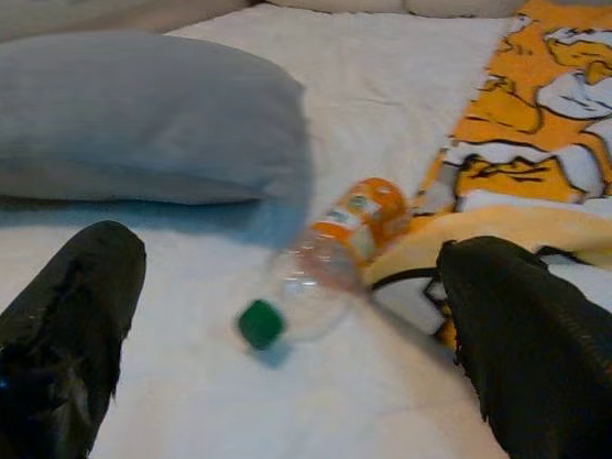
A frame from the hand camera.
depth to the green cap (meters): 0.276
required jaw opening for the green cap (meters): 0.026
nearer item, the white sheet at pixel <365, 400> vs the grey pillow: white sheet
